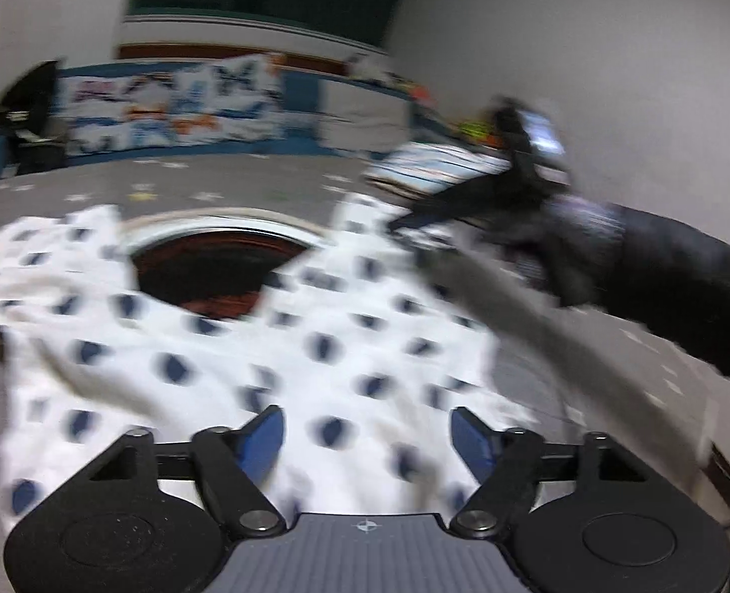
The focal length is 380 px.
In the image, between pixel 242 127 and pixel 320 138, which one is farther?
pixel 320 138

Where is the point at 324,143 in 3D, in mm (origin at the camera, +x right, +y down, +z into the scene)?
(-220, -841, 1923)

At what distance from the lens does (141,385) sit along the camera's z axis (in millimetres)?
165

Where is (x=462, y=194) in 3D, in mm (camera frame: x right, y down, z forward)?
(79, -85, 292)

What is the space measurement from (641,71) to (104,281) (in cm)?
216.5

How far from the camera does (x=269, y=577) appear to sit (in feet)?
0.144

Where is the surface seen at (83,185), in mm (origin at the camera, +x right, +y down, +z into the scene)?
(-338, -140, 341)

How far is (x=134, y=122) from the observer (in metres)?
1.307

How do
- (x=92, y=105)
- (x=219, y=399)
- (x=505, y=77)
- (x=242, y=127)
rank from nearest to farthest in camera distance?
(x=219, y=399), (x=92, y=105), (x=242, y=127), (x=505, y=77)

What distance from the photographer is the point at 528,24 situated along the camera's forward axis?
1.655 m

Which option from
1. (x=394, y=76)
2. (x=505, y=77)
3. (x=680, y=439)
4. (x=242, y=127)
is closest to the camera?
(x=680, y=439)

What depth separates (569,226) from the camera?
0.266m

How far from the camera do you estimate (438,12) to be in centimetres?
216.9

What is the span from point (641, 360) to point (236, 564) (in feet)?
1.664

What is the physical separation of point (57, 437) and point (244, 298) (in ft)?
0.557

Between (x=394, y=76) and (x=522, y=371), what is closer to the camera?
(x=522, y=371)

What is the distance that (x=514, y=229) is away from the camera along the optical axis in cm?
29.3

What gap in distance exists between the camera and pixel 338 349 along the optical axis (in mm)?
249

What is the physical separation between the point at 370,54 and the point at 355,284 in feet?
9.812

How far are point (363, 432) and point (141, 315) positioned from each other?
150mm

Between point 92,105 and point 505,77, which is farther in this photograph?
point 505,77

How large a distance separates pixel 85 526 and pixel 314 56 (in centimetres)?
275.3

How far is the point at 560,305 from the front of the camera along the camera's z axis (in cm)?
29.5
